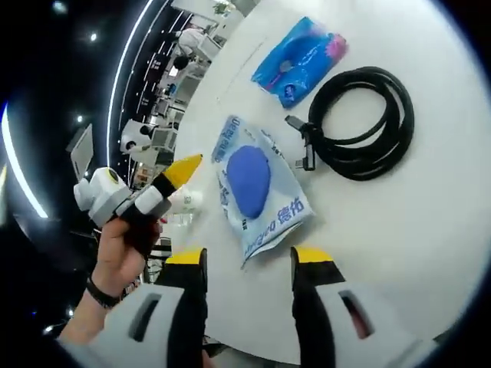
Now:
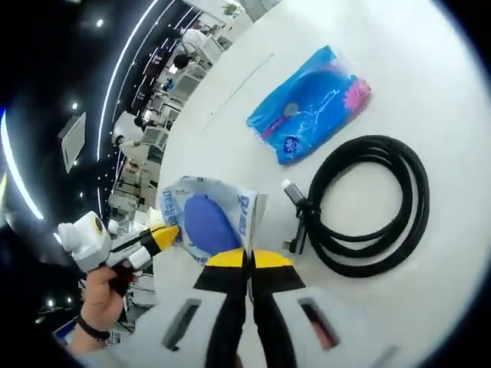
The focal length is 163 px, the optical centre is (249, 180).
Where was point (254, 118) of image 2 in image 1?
[257, 75]
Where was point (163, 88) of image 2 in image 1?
[165, 93]
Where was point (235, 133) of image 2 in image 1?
[243, 103]
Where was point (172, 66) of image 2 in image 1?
[172, 68]
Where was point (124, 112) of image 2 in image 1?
[130, 120]
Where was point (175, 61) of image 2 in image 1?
[175, 63]
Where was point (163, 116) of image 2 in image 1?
[170, 119]
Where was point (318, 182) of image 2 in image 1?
[316, 108]
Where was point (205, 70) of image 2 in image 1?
[206, 67]
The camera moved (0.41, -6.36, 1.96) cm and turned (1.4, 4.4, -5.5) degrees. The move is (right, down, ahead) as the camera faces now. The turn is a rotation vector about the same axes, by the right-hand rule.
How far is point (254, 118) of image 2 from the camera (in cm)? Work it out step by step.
Match in image 1: (257, 75)
Lens distortion: too large to triangulate
Depth by eye ~ 16.6 cm
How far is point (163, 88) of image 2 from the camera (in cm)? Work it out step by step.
Match in image 1: (165, 93)
Lens distortion: too large to triangulate
Depth by eye ~ 261.2 cm
